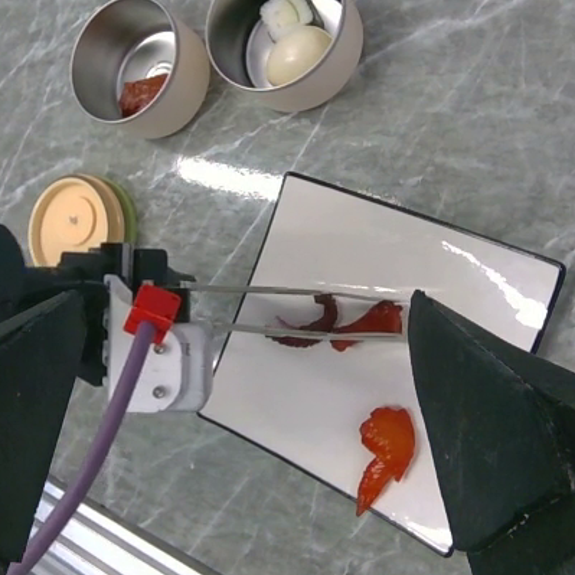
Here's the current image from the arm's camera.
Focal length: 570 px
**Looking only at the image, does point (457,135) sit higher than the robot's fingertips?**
Yes.

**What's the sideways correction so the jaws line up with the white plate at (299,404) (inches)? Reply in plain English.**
Laterally, the white plate at (299,404) lies away from the gripper tips by 1.3 inches to the right.

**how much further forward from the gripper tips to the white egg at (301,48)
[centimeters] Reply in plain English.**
The forward offset of the white egg at (301,48) from the gripper's fingertips along the approach axis is 31.4 centimeters.

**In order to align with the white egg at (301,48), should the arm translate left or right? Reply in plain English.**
Relative to the end effector, the white egg at (301,48) falls on the right.

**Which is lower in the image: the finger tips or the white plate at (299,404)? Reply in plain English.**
In the image, the white plate at (299,404) appears lower than the finger tips.

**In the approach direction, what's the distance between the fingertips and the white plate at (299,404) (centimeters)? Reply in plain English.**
Projected onto the approach axis, the distance from the fingertips to the white plate at (299,404) comes to 10.1 centimeters.

